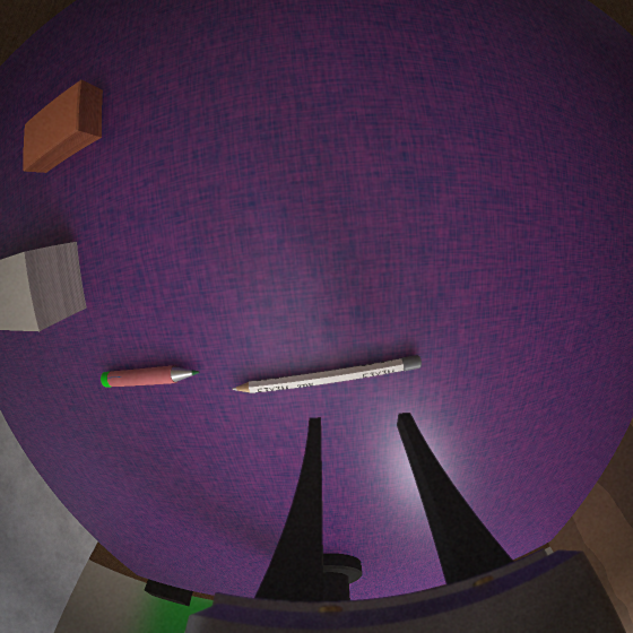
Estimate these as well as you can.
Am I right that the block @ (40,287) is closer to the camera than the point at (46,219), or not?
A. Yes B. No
A.
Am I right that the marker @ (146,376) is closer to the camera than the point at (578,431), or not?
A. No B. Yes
B.
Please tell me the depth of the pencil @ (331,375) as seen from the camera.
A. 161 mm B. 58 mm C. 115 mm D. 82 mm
A.
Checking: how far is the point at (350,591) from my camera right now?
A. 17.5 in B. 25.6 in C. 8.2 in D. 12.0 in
D.
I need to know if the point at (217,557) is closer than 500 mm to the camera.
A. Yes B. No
A.
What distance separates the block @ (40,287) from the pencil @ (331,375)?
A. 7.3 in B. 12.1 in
A.
